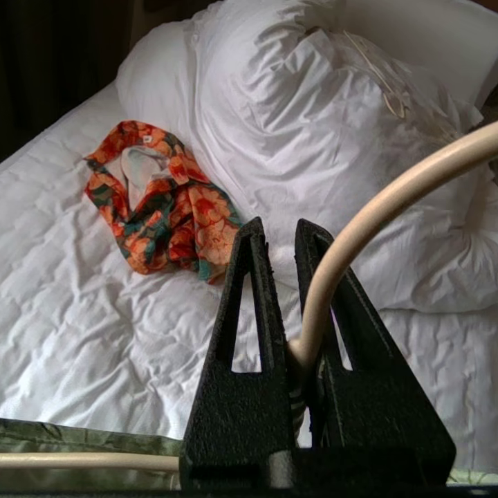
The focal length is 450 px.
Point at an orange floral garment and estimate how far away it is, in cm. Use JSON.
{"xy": [178, 230], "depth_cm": 84.6}
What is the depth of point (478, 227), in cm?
100.3
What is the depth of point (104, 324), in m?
0.78
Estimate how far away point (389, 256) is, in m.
0.85
